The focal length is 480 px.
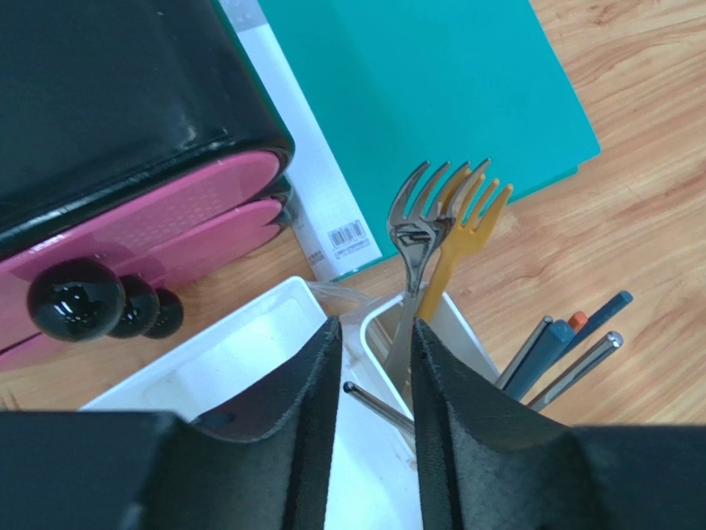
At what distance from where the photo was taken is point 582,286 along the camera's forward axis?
1.226 feet

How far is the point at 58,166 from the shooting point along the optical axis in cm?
15.3

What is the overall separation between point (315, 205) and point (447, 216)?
172mm

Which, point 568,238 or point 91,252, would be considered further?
point 568,238

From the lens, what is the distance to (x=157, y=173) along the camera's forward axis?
159 mm

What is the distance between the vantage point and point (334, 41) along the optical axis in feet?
1.160

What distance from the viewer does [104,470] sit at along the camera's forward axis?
32 millimetres

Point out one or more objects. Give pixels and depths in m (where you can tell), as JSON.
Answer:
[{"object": "yellow fork", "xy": [470, 226], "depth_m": 0.183}, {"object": "thin silver rod", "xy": [378, 405]}]

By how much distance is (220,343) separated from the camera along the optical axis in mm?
324

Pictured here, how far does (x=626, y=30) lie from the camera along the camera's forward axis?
0.418 metres

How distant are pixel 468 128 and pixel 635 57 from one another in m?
0.193

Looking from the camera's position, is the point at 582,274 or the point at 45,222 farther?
the point at 582,274

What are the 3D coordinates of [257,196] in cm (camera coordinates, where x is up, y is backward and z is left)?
(3.2, -22.5, 4.4)

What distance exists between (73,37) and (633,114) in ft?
1.384

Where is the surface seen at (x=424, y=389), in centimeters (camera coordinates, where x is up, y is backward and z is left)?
(-2.6, -9.9, -1.5)

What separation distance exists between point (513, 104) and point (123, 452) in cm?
38.8

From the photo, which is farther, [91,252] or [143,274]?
[143,274]

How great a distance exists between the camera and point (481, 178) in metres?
0.155
